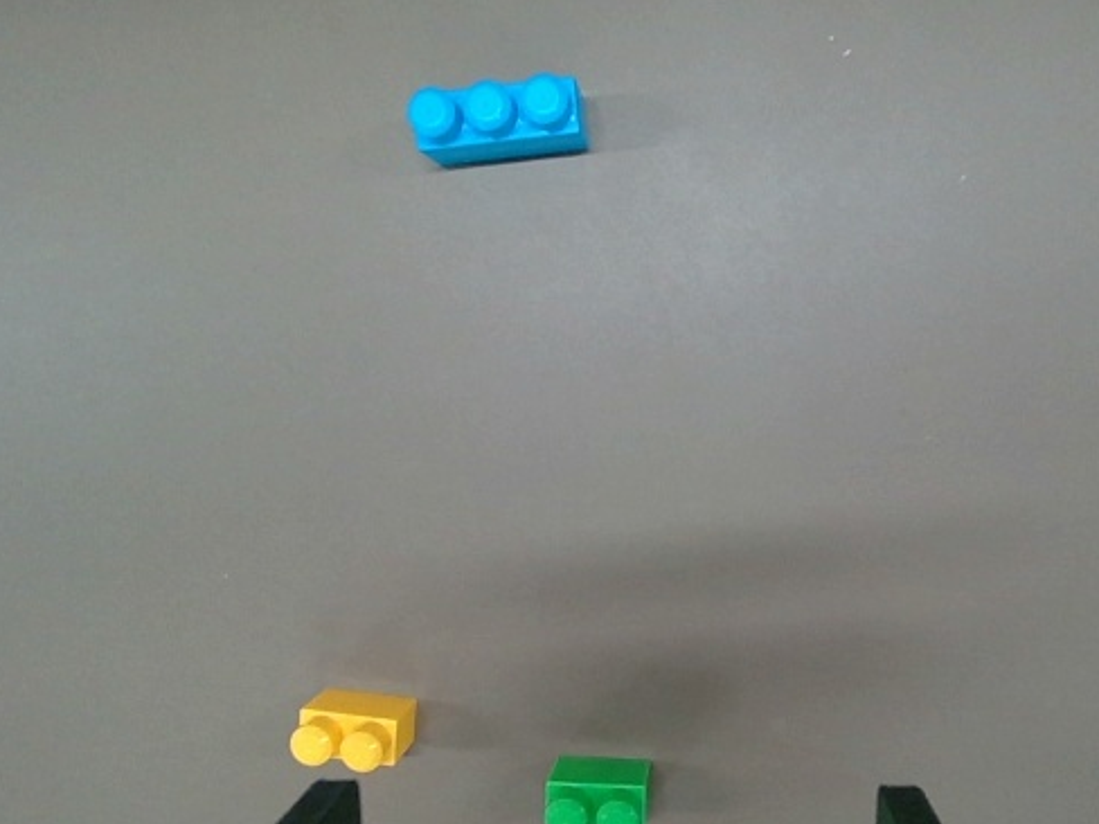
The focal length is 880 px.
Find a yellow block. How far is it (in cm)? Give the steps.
Position in the image: (361, 726)
Opposite edges: (299, 724), (414, 737)
Apparent size = sqrt((414 - 299)**2 + (737 - 724)**2) = 116 px
True size ~ 7.0 cm
Distance = focal length * true size / apparent size = 880 * 7.0 / 116 = 53.1 cm
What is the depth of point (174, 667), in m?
0.584
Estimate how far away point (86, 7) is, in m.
0.530
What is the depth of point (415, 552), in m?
0.568
